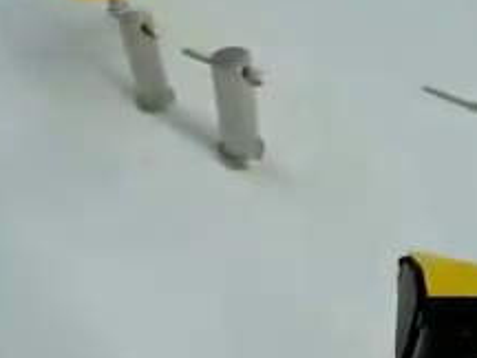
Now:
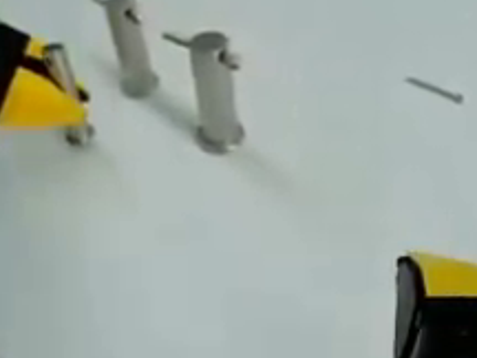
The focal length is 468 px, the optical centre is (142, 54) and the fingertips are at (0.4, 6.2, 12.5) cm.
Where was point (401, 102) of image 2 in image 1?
[415, 111]
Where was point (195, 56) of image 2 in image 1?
[217, 72]
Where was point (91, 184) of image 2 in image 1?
[105, 196]
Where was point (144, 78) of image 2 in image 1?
[160, 92]
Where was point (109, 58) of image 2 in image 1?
[123, 72]
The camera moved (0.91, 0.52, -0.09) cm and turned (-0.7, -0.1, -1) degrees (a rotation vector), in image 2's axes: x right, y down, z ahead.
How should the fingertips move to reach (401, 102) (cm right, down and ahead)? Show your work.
In image 1: (415, 111)
Lens distortion: too large to triangulate
Estimated depth: about 24.6 cm
Right of the camera: about 15.3 cm
Down from the camera: about 2.8 cm
Offset = (right, down, depth) - fingertips = (15.3, 2.8, 24.6) - (0.4, 6.2, 12.5) = (14.9, -3.4, 12.1) cm
Is that point where the fingertips would close? no
